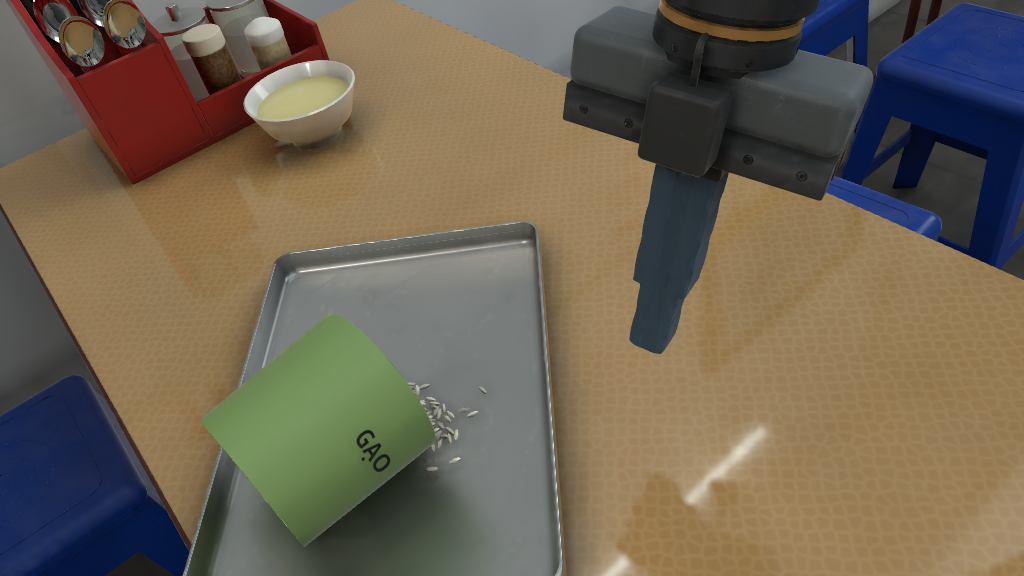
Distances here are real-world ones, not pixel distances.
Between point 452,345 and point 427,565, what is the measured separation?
0.578 ft

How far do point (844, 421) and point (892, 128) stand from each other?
5.261 ft

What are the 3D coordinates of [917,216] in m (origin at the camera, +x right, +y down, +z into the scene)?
(0.526, -0.093, 0.998)

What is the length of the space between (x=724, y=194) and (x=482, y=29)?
801 mm

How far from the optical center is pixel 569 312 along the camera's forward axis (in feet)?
1.972

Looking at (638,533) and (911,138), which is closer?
(638,533)

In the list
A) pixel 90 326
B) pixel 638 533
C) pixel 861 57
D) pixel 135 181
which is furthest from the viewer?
pixel 861 57

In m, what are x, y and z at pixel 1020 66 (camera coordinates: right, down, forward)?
(0.791, -0.344, 1.195)

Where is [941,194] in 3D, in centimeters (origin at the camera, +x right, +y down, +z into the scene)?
(93.3, -20.3, 166.9)

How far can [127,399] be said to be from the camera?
0.607 meters

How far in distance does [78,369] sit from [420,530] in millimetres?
901

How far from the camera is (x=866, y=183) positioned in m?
1.731

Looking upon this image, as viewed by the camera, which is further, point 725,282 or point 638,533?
point 725,282

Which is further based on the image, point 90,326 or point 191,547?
point 90,326

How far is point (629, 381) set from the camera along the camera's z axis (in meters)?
0.545

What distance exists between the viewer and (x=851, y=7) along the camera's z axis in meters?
1.448

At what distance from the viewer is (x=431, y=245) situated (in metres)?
0.664

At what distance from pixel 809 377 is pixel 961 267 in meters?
0.160

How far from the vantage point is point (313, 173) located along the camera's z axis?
0.795 m

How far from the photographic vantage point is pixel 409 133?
822 millimetres

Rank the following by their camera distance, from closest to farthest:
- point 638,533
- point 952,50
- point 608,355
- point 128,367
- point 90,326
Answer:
point 638,533 < point 608,355 < point 128,367 < point 90,326 < point 952,50

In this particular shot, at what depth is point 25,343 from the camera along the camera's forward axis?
1088 mm

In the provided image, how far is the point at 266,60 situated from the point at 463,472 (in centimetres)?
59.0
